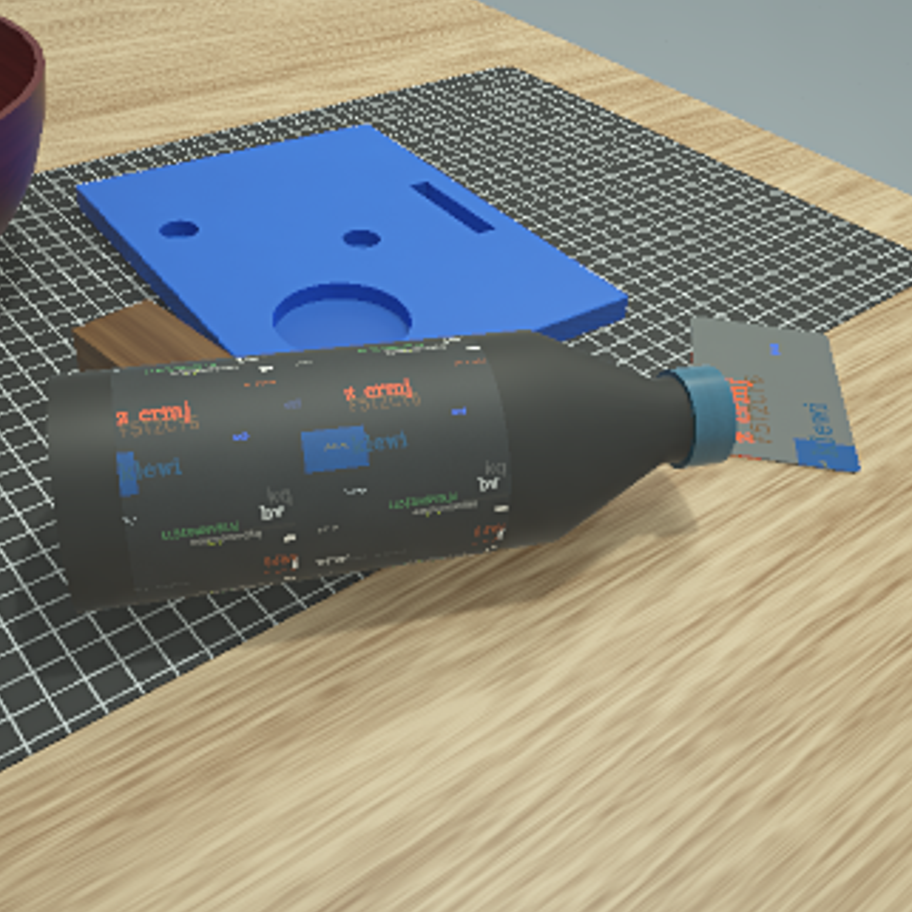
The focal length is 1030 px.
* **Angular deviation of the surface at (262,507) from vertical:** 24 degrees
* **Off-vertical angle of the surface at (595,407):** 46 degrees
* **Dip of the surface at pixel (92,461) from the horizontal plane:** 36 degrees
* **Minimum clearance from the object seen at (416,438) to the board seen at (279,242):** 2.1 cm
